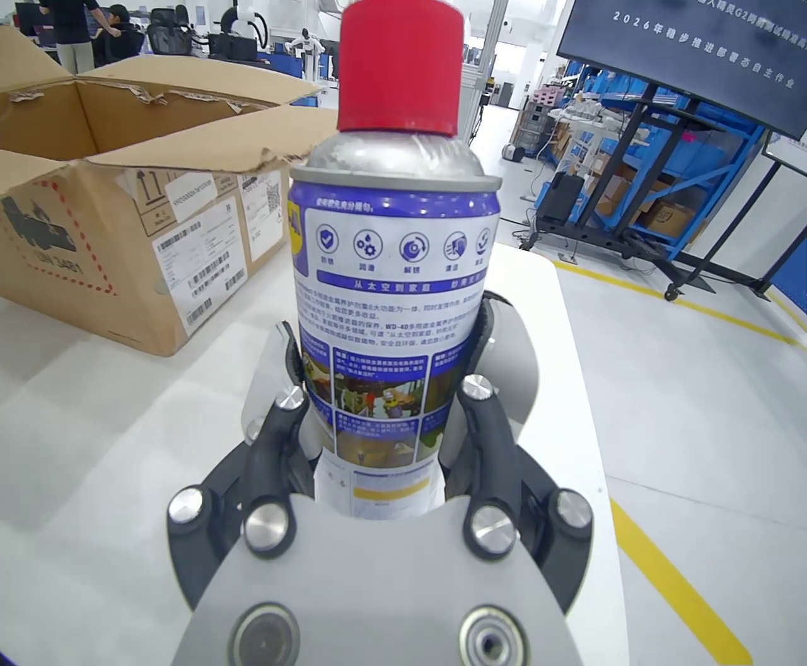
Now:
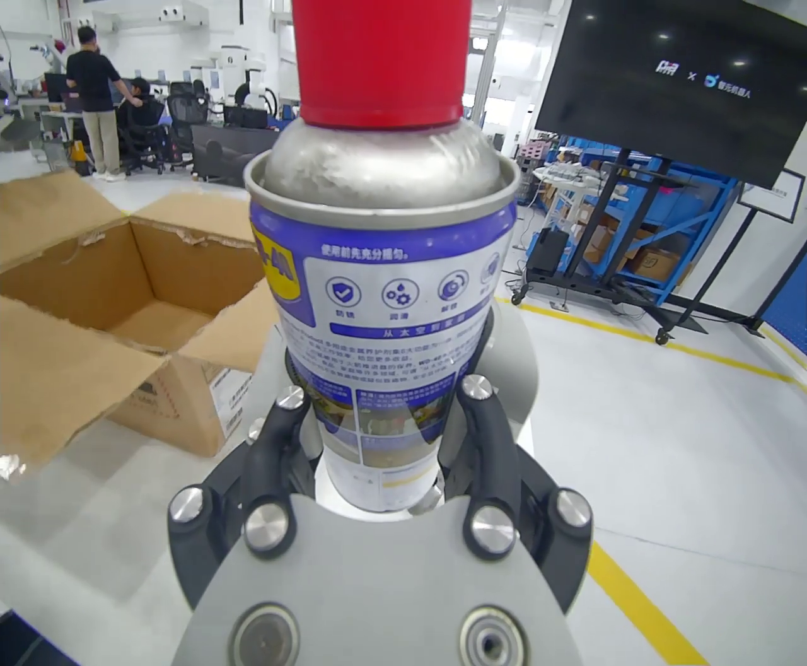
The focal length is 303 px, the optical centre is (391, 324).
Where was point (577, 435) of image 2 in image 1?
[584, 384]
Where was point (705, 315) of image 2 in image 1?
[713, 275]
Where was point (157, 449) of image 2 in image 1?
[97, 348]
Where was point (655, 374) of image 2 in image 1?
[663, 329]
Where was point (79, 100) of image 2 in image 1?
[53, 33]
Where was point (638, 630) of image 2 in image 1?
[647, 577]
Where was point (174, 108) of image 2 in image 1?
[155, 39]
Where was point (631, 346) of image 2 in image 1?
[640, 300]
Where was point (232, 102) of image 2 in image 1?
[218, 30]
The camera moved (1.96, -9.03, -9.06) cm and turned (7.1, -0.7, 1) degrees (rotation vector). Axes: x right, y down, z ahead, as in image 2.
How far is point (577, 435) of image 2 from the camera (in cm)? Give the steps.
Match in image 1: (584, 384)
Lens distortion: too large to triangulate
Estimated depth ≈ 119.2 cm
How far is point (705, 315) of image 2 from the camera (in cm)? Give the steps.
Match in image 1: (713, 275)
Lens distortion: too large to triangulate
Estimated depth ≈ 234.1 cm
